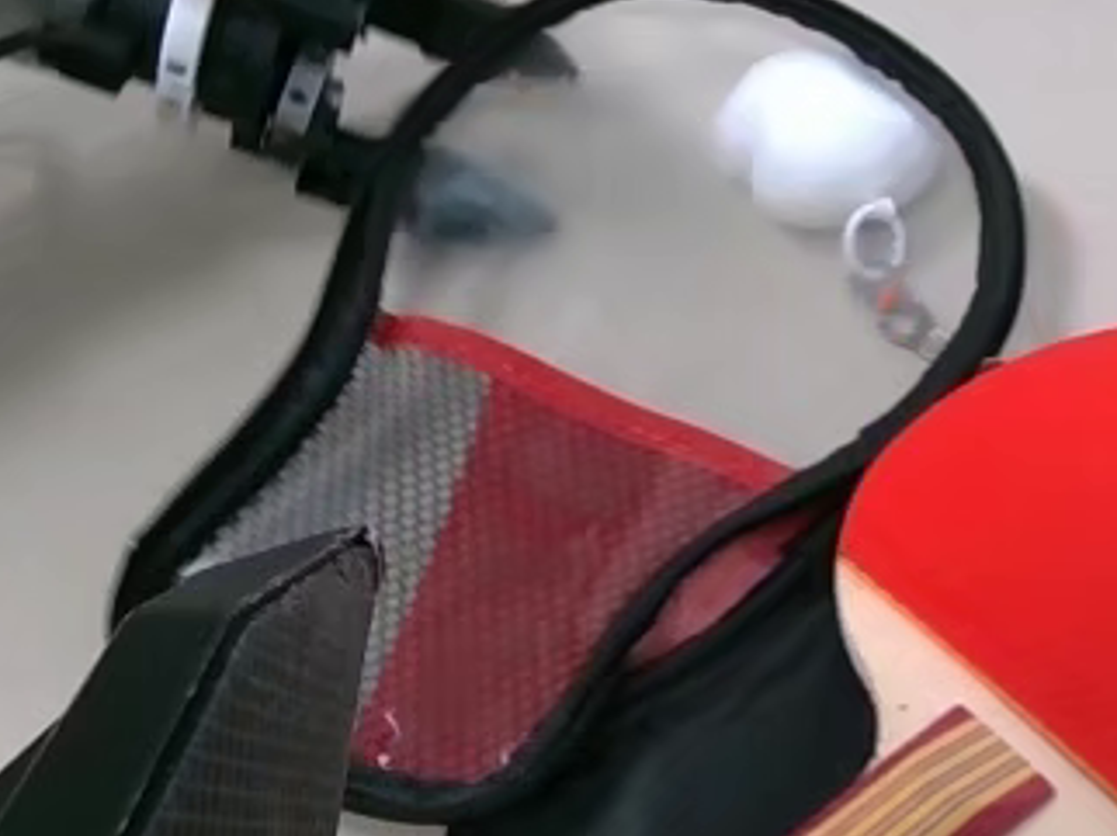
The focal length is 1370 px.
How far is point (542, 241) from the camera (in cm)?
40.4
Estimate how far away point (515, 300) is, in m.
0.387
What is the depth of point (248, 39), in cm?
38.0
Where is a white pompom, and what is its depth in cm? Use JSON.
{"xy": [816, 133], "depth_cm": 40.5}
